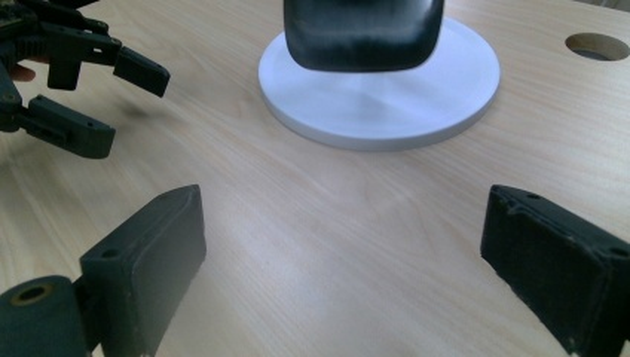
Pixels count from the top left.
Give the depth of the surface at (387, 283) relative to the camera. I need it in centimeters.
About 17.2 cm.

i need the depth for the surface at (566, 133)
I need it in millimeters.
About 232 mm from the camera.

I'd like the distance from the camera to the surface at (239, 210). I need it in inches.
Looks like 8.3 in.

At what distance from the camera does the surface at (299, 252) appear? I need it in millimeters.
Somewhere near 188 mm.

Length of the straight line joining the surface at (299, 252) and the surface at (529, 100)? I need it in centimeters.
Estimated: 22.1 cm.

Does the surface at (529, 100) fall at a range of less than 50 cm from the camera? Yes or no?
yes

